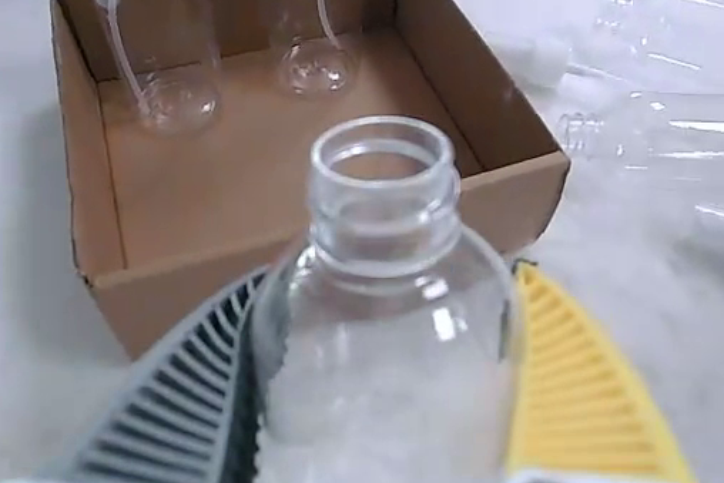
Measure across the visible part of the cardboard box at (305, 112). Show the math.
Physical span ≈ 15.9 cm
Edge pixels: (68, 179), (495, 60)
Span in pixels = √((495 - 68)² + (179 - 60)²) = 443 px
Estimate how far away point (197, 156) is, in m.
0.28
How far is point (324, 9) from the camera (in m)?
0.28
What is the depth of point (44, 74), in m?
0.31
